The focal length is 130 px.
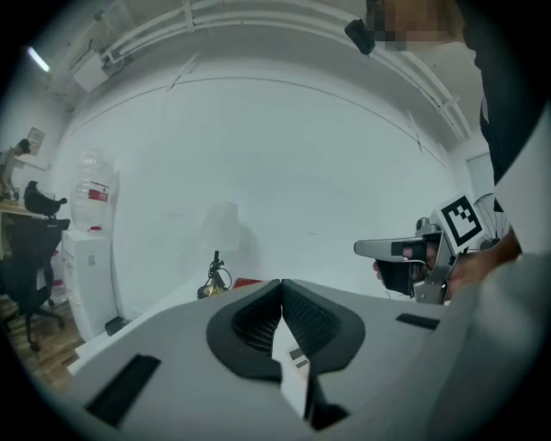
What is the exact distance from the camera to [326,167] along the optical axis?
27.39 inches

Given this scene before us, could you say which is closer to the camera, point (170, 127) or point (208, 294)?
point (208, 294)

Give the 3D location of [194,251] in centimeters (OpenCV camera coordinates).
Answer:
(-41.3, 16.5, 57.3)

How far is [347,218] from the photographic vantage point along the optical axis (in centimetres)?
68.1

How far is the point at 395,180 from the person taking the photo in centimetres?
76.6

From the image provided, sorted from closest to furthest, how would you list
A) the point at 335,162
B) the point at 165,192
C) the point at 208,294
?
the point at 208,294
the point at 165,192
the point at 335,162

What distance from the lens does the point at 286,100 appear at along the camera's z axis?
2.346 ft

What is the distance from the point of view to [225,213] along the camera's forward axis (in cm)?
44.3

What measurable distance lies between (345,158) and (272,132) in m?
0.476

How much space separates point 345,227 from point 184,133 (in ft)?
3.651

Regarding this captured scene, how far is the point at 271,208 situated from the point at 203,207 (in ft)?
1.125

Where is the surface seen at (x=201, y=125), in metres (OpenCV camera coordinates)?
(-0.465, -0.578, 0.634)

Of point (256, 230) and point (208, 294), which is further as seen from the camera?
point (256, 230)

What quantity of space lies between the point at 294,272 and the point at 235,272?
0.288 meters

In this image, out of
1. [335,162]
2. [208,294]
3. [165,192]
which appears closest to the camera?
[208,294]

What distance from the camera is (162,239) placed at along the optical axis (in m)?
0.556

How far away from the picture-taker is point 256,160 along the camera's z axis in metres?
0.651

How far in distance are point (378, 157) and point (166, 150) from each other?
142.8 centimetres

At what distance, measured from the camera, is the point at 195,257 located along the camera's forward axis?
571 millimetres

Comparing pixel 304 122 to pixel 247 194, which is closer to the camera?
pixel 247 194

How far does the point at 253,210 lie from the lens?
2.054ft

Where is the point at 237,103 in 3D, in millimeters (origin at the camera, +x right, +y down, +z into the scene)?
(-265, -761, 673)

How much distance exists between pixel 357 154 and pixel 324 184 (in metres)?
0.372
